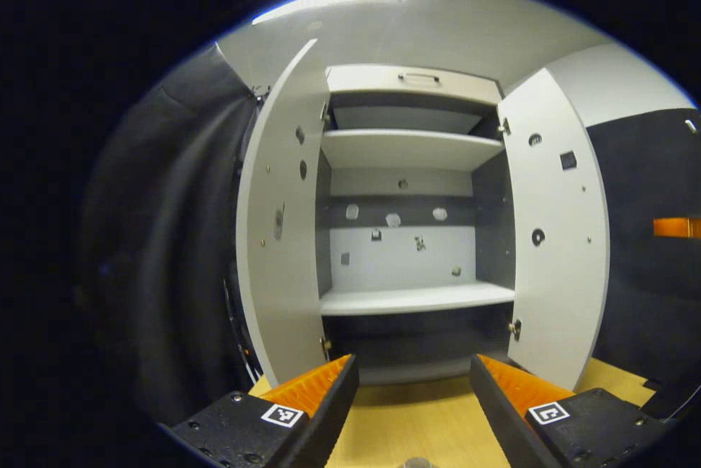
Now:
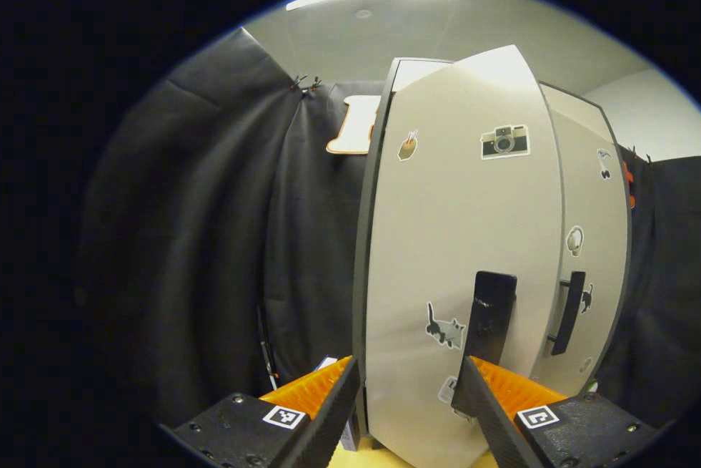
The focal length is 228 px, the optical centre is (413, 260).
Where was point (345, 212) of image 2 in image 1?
hidden
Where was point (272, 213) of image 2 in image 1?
[233, 204]
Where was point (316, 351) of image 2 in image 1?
hidden
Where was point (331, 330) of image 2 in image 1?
hidden
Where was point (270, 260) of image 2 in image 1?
[233, 244]
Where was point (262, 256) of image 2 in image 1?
[226, 241]
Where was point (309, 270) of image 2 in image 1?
hidden
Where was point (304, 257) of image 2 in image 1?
hidden
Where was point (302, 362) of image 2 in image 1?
hidden
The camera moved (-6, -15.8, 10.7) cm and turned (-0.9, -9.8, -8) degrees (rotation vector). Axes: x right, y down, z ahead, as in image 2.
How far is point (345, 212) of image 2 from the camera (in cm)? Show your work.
In image 1: hidden, so can't triangulate
Depth ≈ 66.7 cm
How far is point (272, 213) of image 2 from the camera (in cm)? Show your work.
In image 1: (233, 204)
Lens distortion: too large to triangulate
Depth ≈ 62.1 cm
